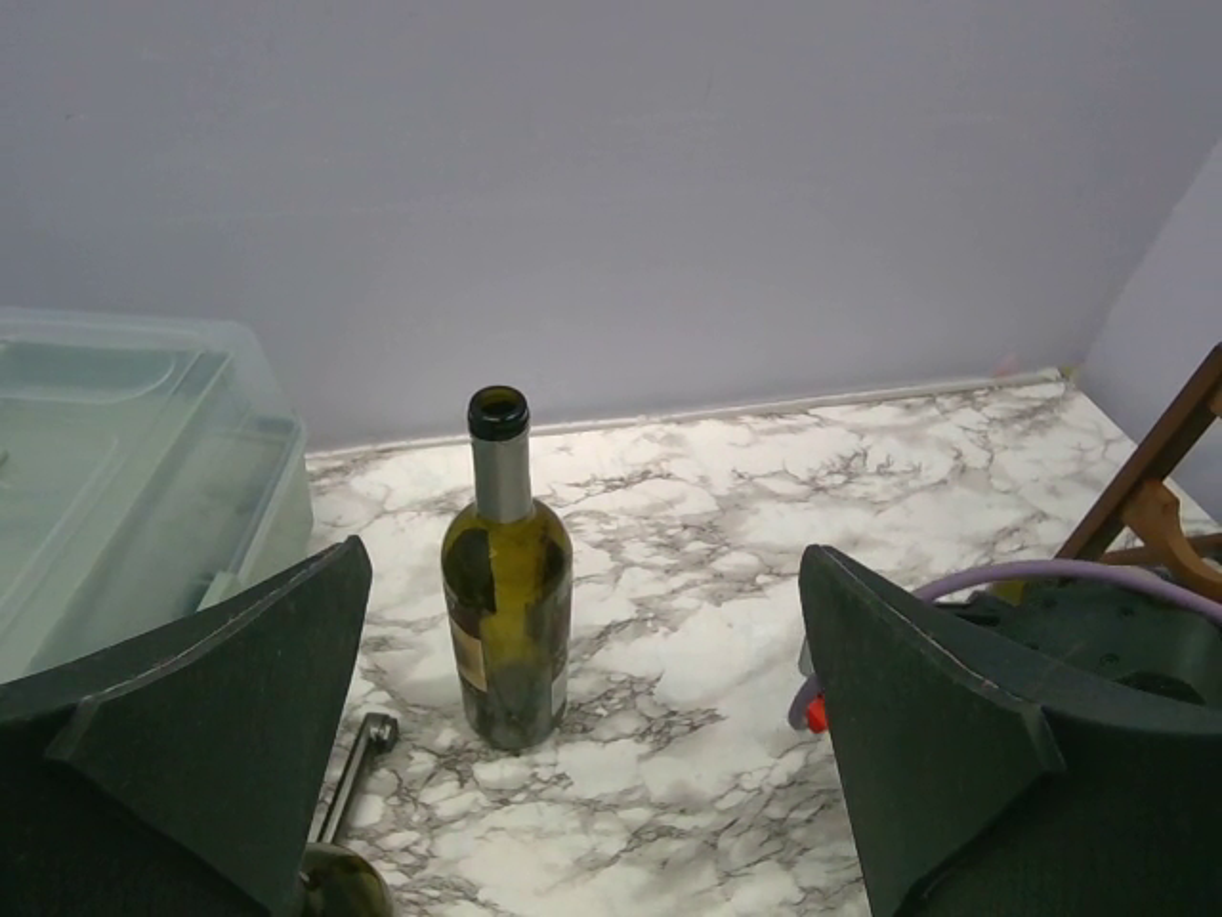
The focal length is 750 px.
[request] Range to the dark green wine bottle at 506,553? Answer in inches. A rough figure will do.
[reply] 16 inches
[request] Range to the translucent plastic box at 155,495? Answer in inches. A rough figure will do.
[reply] 16 inches
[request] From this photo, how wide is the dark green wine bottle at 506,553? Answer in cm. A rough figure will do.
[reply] 7 centimetres
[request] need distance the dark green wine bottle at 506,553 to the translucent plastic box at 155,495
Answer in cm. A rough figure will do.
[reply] 20 centimetres
